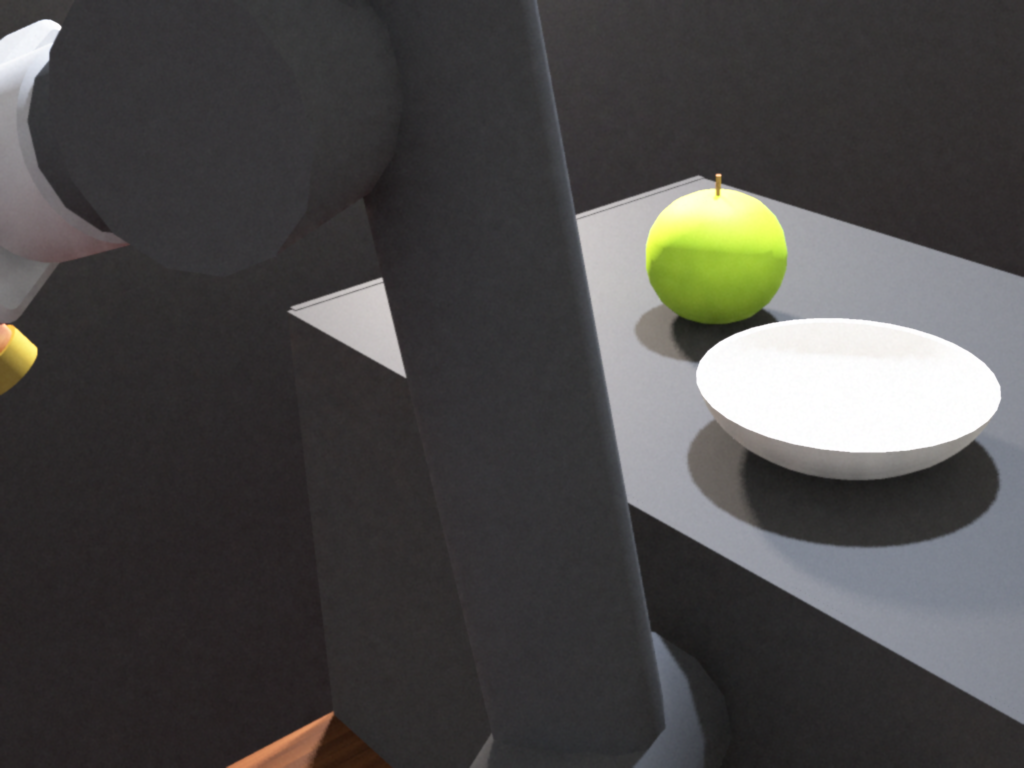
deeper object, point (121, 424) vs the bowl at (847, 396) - point (121, 424)
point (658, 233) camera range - 0.68 m
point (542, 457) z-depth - 0.44 m
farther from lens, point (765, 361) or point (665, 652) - point (765, 361)
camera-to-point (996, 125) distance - 1.49 m
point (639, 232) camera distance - 0.82 m
